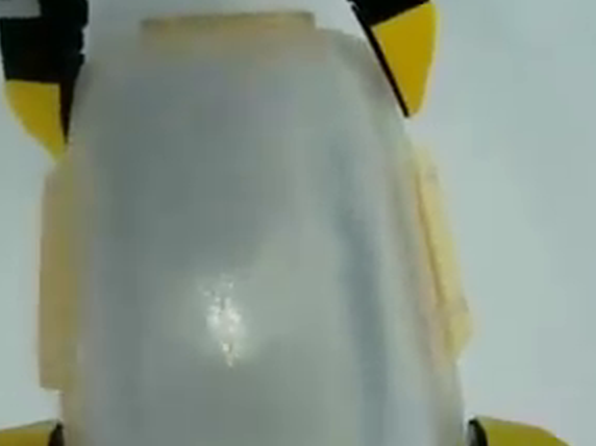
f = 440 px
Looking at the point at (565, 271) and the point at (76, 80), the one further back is the point at (565, 271).
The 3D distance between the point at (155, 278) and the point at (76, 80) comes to 0.069 m.
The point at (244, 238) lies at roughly 0.136 m from the camera.
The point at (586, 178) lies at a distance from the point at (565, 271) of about 0.071 m.
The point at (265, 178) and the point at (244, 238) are 0.022 m apart.
